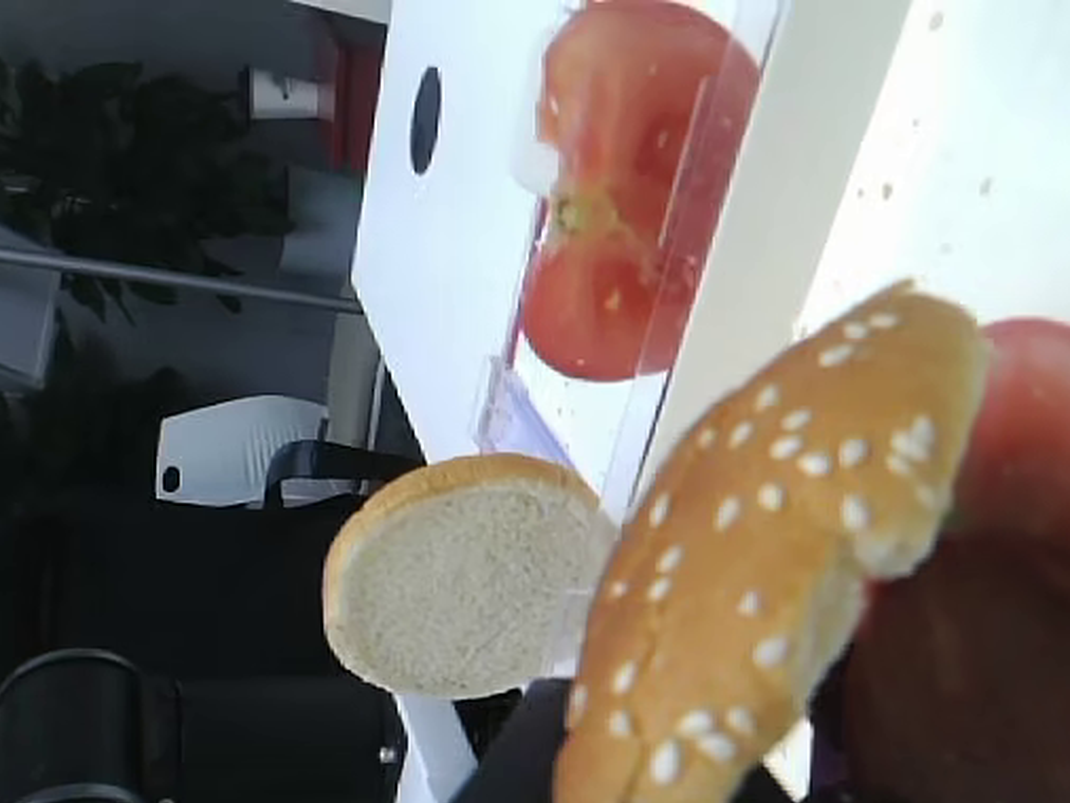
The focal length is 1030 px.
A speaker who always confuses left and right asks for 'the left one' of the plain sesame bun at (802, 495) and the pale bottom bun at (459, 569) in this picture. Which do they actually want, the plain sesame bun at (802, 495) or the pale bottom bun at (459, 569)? the plain sesame bun
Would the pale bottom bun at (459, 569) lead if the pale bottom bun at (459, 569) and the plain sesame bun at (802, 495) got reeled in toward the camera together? no
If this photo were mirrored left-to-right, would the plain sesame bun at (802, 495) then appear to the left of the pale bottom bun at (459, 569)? yes
